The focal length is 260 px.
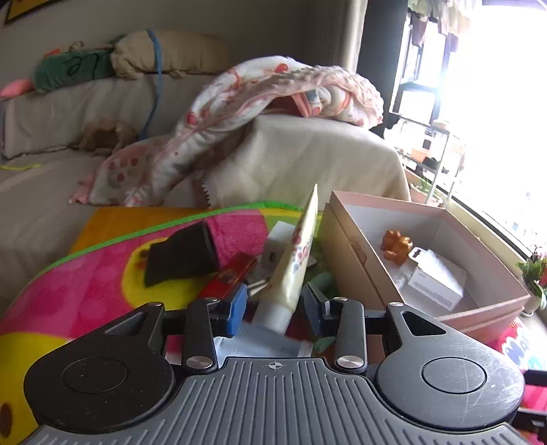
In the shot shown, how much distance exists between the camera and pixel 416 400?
0.04 meters

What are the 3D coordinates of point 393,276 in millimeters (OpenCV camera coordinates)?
(139, 58, 271)

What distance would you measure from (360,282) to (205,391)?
17.4 centimetres

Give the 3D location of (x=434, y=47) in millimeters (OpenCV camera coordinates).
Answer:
(1662, -1845, 1761)

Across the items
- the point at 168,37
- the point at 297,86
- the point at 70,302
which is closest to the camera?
the point at 70,302

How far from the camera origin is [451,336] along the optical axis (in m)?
0.06

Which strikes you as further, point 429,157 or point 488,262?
point 429,157

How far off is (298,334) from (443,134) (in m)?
2.23

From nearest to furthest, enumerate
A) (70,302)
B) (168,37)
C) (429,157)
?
(70,302) < (168,37) < (429,157)

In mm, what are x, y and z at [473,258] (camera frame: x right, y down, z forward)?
(258, 41, 254)

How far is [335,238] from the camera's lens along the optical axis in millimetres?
263

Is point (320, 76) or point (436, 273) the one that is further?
point (320, 76)

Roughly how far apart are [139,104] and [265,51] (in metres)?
0.52

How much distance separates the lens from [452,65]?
1.75m

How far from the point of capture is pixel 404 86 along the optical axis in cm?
243.2

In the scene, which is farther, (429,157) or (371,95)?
(429,157)

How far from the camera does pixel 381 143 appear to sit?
0.39m

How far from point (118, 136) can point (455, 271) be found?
2.767 ft

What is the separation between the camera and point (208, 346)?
67 millimetres

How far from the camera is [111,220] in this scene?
0.29m

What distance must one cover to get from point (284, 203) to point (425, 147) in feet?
8.24

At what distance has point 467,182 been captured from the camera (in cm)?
186.6

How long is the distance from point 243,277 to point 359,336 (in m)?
0.16
